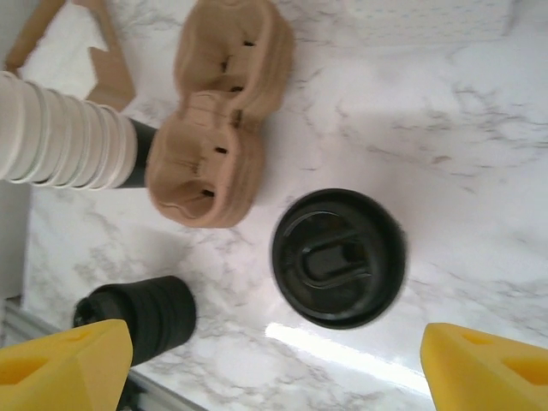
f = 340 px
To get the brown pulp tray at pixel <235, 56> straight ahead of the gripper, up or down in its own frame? Up.
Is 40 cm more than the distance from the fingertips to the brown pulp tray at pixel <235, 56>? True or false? True.
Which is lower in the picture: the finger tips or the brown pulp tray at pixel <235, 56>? The finger tips.
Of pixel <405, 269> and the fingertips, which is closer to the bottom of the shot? The fingertips.
